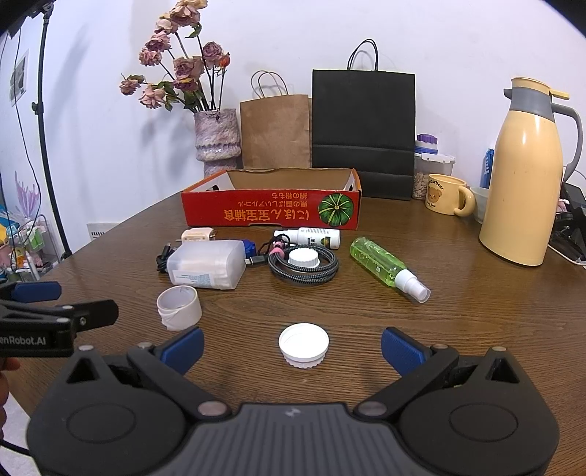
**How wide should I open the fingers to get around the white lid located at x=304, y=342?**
1.6 inches

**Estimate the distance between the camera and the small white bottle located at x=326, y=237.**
15.2 inches

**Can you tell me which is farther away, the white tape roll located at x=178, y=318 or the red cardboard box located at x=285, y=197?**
the red cardboard box

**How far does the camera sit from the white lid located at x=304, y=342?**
8.6 inches

